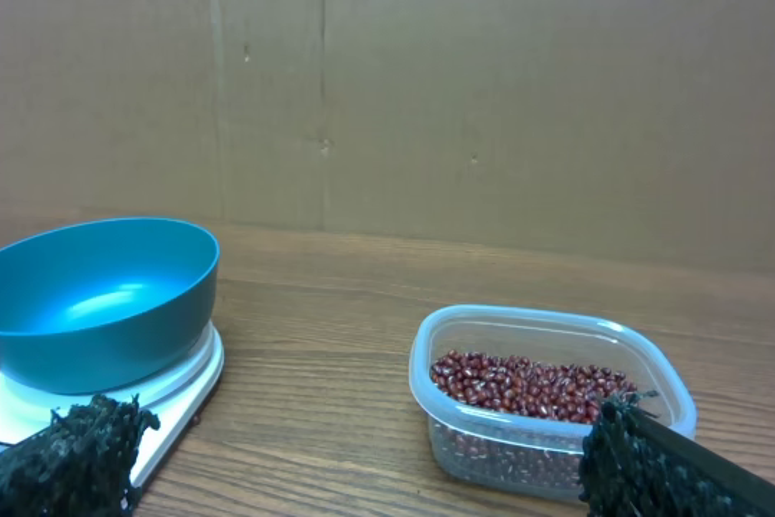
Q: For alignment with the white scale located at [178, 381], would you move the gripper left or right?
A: It's left for the white scale located at [178, 381].
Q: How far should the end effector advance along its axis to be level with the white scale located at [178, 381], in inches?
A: 7.2 inches from the fingertips.
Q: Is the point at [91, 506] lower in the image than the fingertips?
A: Yes.
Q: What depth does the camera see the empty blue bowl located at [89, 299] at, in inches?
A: Somewhere near 15.1 inches.
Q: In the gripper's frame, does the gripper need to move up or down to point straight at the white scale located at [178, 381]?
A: For pointing at the white scale located at [178, 381], the required vertical shift in the tool frame is down.
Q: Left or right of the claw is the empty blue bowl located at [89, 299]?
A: Left for the empty blue bowl located at [89, 299].
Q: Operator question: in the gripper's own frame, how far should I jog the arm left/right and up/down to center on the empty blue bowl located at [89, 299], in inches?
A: It's 9.1 inches to the left and 4.8 inches down.
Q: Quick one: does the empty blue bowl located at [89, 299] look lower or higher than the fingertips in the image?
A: In the image, the empty blue bowl located at [89, 299] appears higher than the fingertips.
